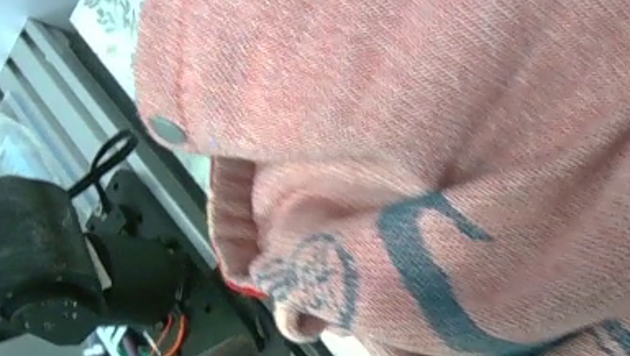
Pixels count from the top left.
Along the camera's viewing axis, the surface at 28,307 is 423 mm out.
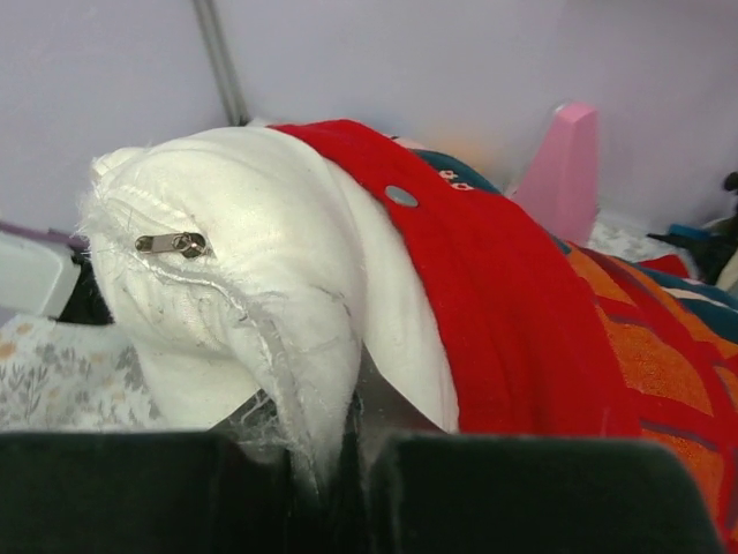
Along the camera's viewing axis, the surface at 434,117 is 778 mm out.
